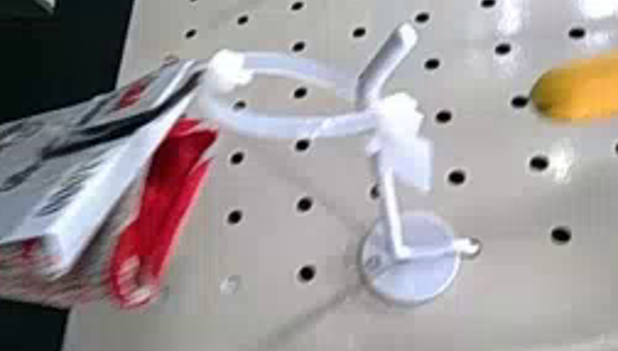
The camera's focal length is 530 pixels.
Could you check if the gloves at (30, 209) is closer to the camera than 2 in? No.
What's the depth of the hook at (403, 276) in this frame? 6.9 in.
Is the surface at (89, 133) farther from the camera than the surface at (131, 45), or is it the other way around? The surface at (131, 45).
